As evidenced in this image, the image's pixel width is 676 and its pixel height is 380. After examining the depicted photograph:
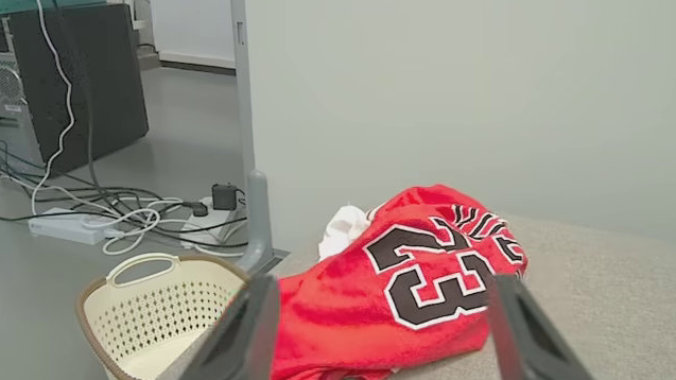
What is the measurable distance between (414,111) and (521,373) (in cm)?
80.7

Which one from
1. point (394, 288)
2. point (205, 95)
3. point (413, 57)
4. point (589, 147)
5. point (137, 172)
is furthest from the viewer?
point (205, 95)

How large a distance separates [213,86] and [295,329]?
9.656 ft

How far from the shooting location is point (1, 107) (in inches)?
63.09

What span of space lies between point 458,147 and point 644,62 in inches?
11.48

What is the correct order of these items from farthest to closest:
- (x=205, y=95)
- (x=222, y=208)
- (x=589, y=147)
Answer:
(x=205, y=95) > (x=222, y=208) > (x=589, y=147)

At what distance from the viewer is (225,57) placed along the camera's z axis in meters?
3.509

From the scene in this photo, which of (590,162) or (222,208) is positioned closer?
(590,162)

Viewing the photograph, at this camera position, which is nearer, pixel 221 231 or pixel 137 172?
pixel 221 231

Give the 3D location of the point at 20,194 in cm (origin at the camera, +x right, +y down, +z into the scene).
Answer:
(-89.7, 1.9, 157.5)

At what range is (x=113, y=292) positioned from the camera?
0.837 metres

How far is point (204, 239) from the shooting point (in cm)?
127.7

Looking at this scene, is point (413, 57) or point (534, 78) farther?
point (413, 57)

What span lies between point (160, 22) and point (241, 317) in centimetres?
391.7

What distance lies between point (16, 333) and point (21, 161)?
83.7 centimetres

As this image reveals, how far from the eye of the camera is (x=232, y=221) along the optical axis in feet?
4.361

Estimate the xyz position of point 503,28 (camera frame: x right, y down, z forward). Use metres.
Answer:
(0.241, -0.234, 0.766)

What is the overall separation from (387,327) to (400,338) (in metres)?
0.011

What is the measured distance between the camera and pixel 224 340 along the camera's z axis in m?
0.088

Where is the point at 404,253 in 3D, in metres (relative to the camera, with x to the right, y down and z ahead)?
(0.047, 0.045, 0.362)

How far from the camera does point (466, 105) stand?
0.822m

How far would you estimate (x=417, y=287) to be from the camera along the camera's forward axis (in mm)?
334

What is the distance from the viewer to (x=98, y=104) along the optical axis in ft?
5.967
